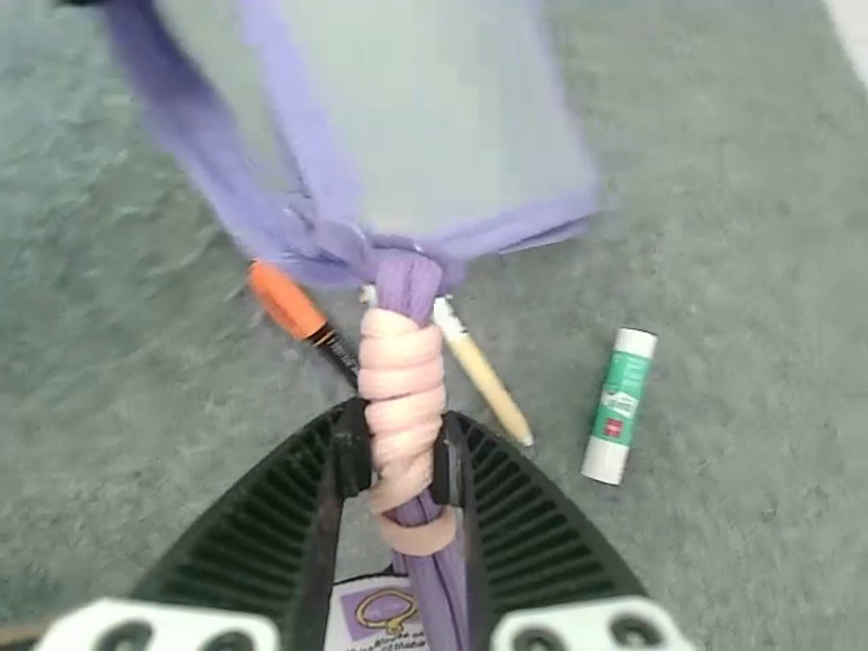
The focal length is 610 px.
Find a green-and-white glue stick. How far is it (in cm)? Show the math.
Position in the image: (619, 404)
Endpoints: (599, 482), (637, 329)
Apparent size = √((637 - 599)² + (482 - 329)²) = 158 px
Actual size ≈ 8.3 cm
Distance from the camera = focal length · actual size / apparent size = 610 · 8.3 / 158 = 32.0 cm
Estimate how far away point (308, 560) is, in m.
0.09
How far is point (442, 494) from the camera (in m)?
0.12
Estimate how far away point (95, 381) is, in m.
0.26
